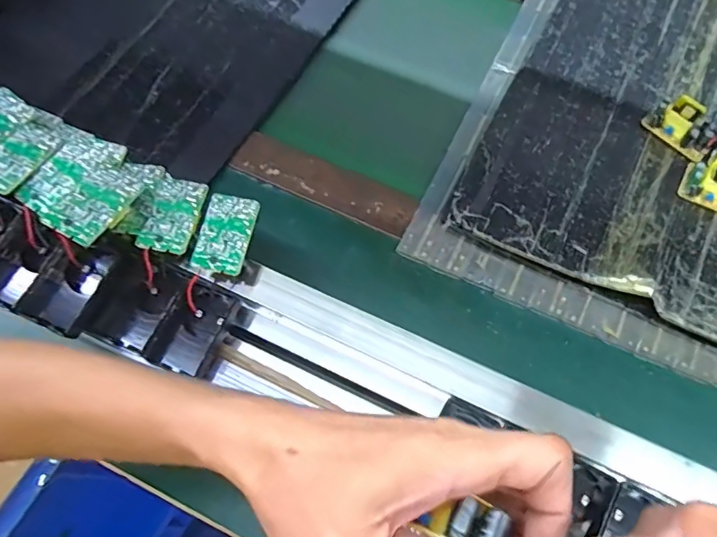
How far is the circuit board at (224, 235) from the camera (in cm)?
38.3
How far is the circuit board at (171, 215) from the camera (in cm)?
38.7
